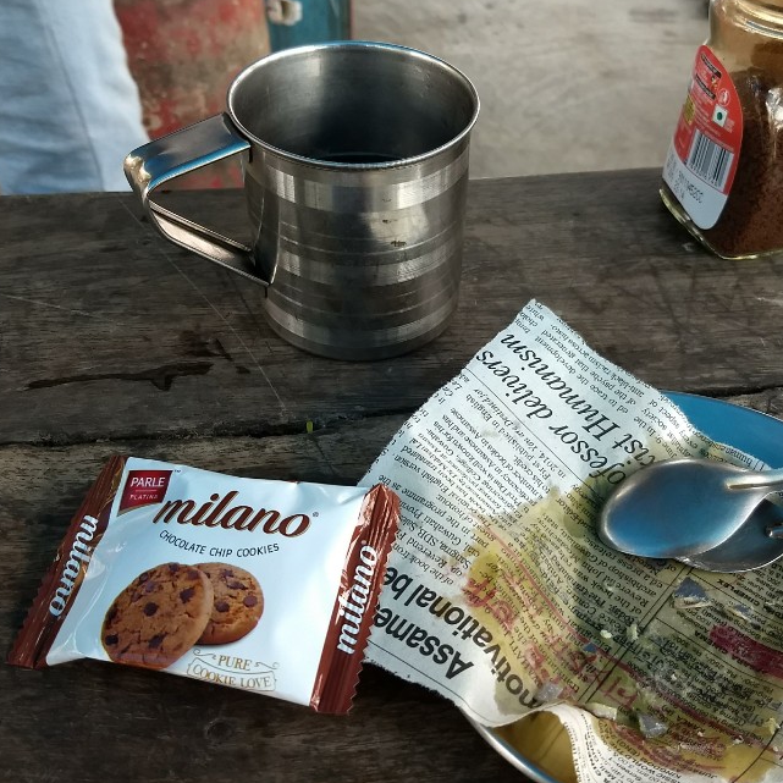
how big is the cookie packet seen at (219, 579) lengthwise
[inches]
3.9in.
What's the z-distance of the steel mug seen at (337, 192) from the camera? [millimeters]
418mm.
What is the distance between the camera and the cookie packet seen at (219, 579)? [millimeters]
374mm.
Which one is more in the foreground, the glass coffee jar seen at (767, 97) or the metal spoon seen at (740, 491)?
The metal spoon.
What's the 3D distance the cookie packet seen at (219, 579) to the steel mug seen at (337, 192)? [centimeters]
13.2cm.
